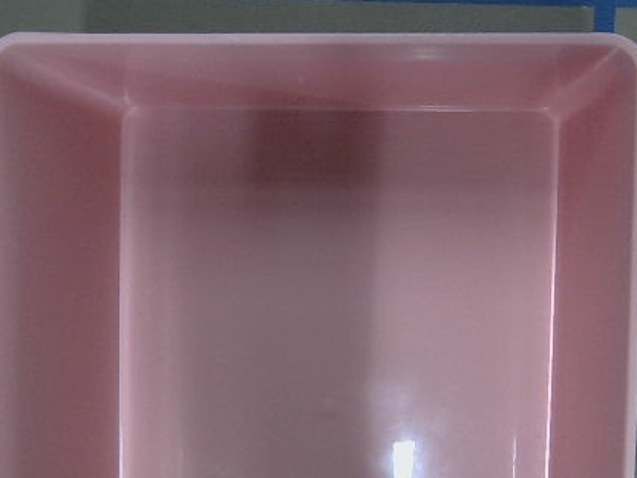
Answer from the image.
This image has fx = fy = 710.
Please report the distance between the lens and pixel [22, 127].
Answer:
Approx. 29.9 centimetres
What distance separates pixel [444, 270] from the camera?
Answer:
Approx. 35.3 centimetres
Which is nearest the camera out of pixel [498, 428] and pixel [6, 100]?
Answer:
Pixel [6, 100]
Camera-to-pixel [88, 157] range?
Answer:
Approx. 34.6 centimetres
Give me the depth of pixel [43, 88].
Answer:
Approx. 30.8 centimetres
